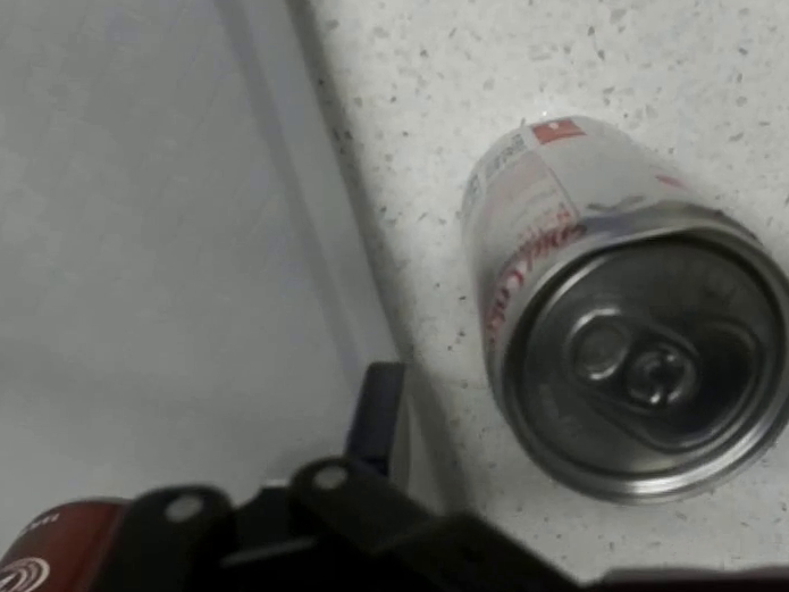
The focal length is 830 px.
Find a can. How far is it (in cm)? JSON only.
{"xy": [646, 336], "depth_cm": 13.8}
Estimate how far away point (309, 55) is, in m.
0.220
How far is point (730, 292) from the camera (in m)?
0.137
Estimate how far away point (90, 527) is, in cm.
24.5
